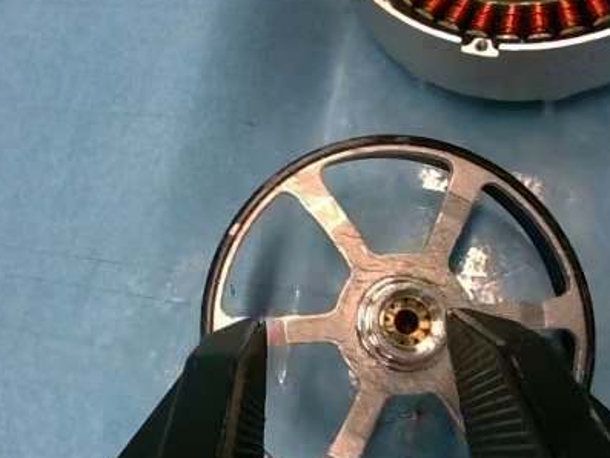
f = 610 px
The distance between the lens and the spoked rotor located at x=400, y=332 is 13 cm.
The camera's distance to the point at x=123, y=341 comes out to 17 cm.
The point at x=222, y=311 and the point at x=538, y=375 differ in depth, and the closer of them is the point at x=538, y=375.
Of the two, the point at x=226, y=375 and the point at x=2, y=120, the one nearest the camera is the point at x=226, y=375.
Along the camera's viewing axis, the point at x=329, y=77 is 17 cm out.
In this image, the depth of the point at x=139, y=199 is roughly 18 cm.
